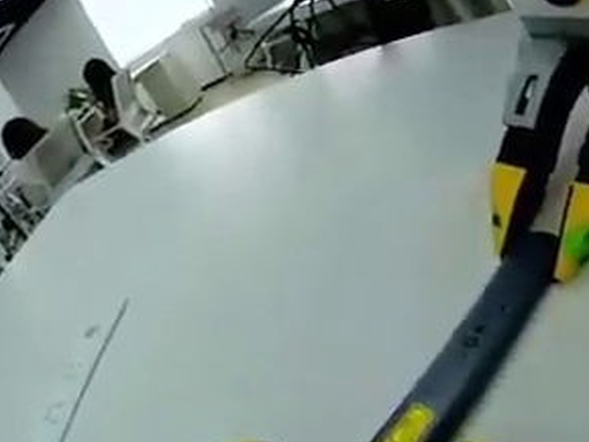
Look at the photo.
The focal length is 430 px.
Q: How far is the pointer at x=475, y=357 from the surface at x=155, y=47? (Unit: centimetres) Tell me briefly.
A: roughly 505.4 centimeters
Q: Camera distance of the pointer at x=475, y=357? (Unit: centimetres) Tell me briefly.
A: Depth: 15.2 centimeters.
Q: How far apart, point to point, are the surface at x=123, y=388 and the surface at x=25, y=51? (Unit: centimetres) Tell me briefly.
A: Best guess: 613.6 centimeters.
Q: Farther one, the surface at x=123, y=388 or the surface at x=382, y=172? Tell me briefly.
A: The more distant is the surface at x=382, y=172.
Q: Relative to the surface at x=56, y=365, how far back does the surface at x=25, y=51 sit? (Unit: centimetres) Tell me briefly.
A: Looks like 428.5 centimeters.
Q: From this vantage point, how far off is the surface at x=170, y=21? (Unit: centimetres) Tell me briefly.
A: It's roughly 433.2 centimeters from the lens.
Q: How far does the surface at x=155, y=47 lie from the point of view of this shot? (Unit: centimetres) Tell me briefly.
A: Somewhere near 445.6 centimeters.
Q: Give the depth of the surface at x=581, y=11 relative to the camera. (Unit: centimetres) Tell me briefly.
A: It's about 14.5 centimeters away.
